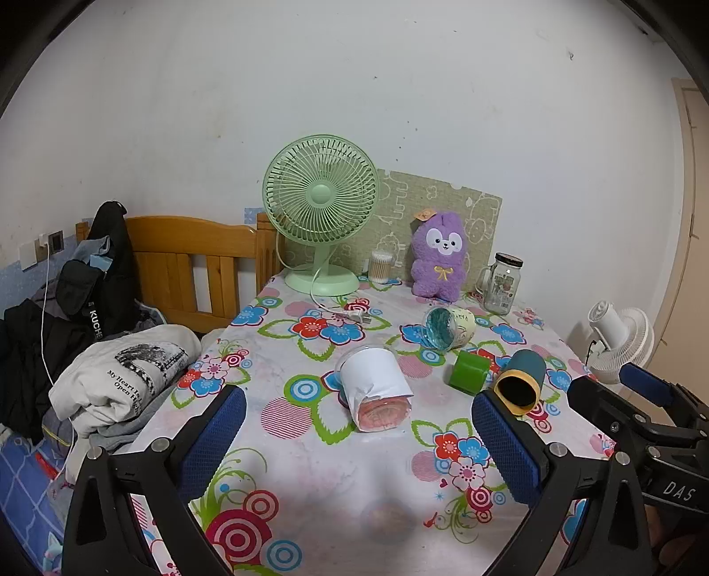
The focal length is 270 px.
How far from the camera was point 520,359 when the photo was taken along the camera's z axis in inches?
13.31

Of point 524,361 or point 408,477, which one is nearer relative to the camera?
point 408,477

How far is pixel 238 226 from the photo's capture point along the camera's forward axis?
2.155 ft

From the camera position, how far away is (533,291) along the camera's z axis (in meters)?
0.737

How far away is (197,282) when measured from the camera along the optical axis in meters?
0.752

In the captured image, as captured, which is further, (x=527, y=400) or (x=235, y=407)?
(x=527, y=400)

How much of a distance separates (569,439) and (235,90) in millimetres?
1034

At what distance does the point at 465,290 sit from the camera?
0.741m

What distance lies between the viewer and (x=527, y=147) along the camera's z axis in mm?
555

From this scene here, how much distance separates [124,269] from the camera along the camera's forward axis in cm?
59.6

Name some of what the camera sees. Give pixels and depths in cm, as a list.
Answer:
- purple plush toy (439, 254): 61.2 cm
- flowered tablecloth (310, 470): 21.9 cm
- green fan (321, 212): 47.1 cm
- small green cup (470, 370): 32.7 cm
- white paper sleeve (377, 388): 25.1 cm
- cotton-swab jar (381, 266): 68.1 cm

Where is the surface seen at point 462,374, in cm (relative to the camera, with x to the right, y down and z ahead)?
(13.9, 8.6, 33.2)

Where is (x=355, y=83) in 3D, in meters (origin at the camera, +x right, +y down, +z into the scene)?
(-0.004, -0.574, 0.518)

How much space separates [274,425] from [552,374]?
46.3cm

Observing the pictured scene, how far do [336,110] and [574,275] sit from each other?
34.83 inches

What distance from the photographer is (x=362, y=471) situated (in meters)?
0.226

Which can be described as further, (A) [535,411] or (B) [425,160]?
(B) [425,160]

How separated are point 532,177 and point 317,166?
1.991 feet
